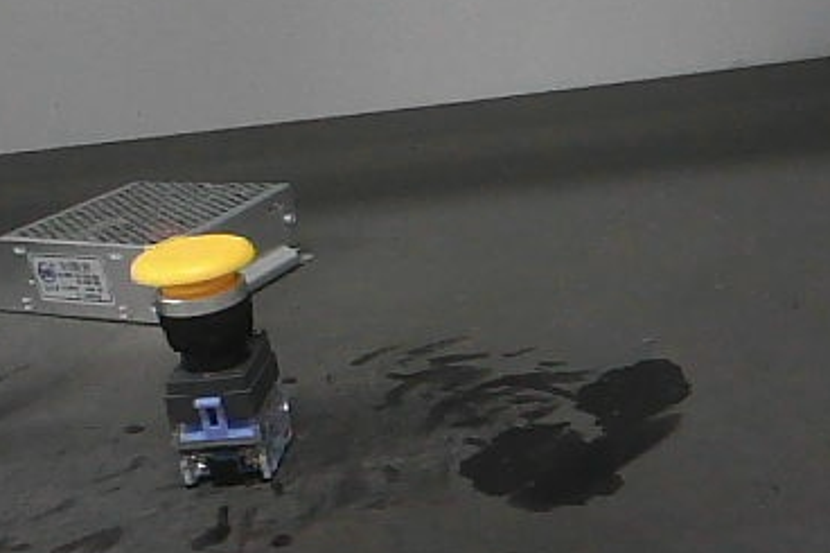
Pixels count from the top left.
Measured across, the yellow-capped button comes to 3.4 cm.
